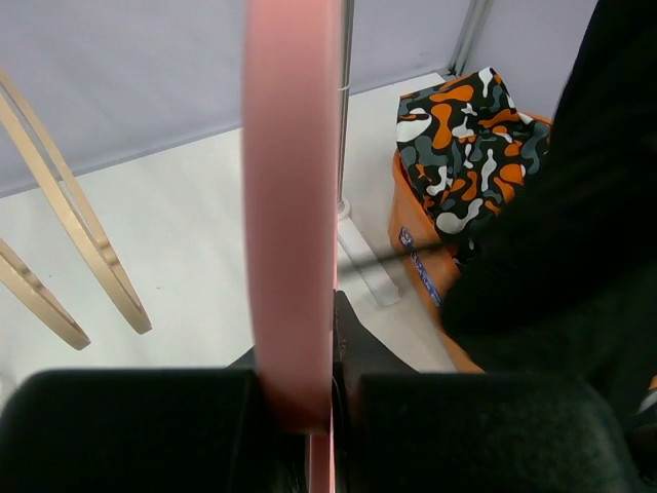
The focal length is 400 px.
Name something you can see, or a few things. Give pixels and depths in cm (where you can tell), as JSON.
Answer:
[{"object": "patterned shorts", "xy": [467, 154], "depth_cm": 51.9}, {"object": "pink hanger", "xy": [293, 196]}]

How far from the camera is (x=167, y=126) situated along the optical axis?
724 mm

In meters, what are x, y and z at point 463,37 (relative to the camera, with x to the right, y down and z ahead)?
(0.297, -0.474, 0.884)

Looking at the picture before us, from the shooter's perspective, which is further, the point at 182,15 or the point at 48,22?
the point at 182,15

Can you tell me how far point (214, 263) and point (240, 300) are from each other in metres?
0.077

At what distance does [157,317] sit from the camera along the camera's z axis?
557mm

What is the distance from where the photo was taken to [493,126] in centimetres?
52.8

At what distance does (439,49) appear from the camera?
0.893 meters

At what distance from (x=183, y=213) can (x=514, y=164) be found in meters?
0.503

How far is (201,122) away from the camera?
2.467 feet

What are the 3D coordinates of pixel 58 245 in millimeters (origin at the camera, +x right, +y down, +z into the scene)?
(-420, -7, 612)

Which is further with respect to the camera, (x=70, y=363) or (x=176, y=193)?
(x=176, y=193)

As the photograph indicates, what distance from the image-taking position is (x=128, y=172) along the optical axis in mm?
700

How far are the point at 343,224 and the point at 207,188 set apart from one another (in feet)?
0.803

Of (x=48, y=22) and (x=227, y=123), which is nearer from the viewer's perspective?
(x=48, y=22)

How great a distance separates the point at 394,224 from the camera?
0.577 m

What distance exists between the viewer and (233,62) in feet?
2.254

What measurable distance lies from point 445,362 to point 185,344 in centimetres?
35.3
